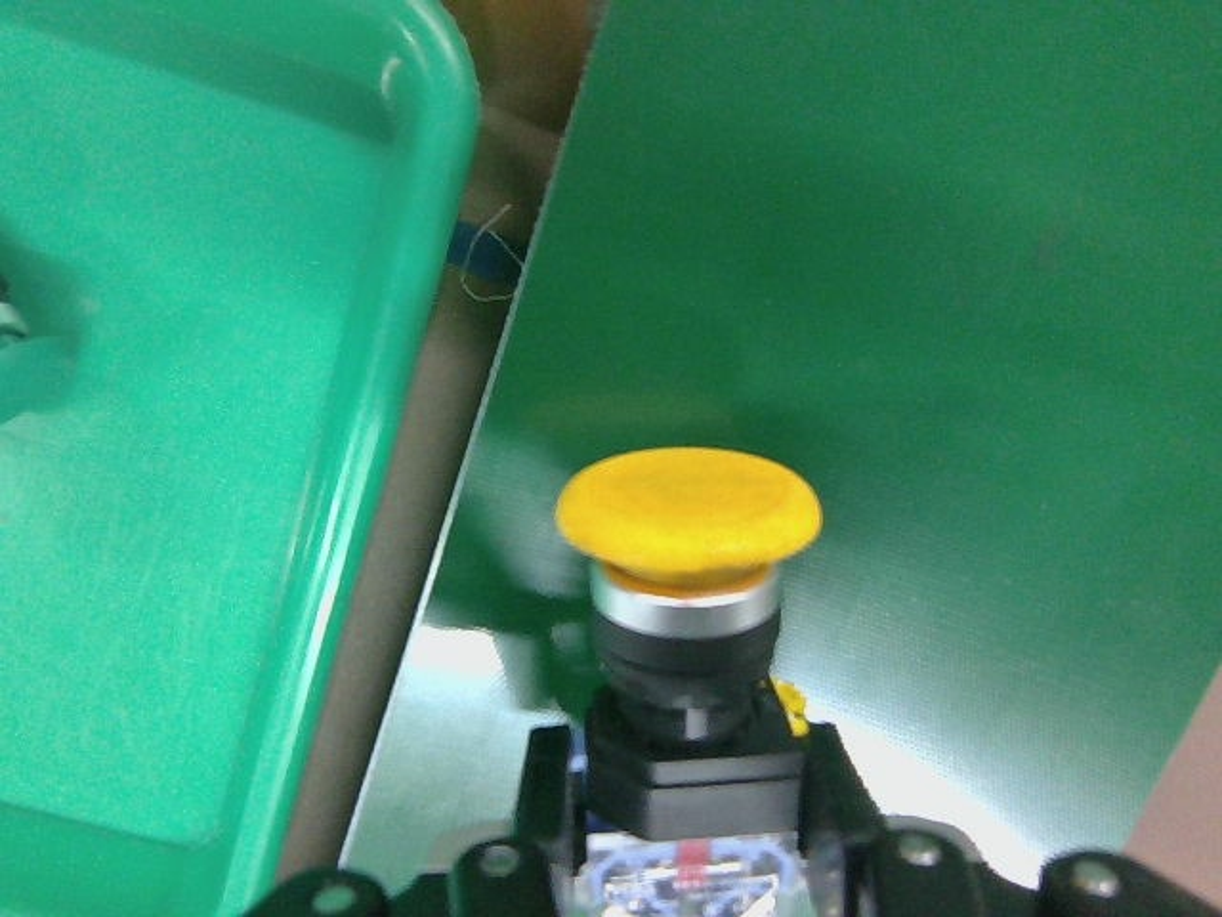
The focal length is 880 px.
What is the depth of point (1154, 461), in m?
0.161
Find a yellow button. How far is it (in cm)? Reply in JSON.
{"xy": [673, 516], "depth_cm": 13.0}
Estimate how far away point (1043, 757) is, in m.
0.174
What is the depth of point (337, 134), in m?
0.204
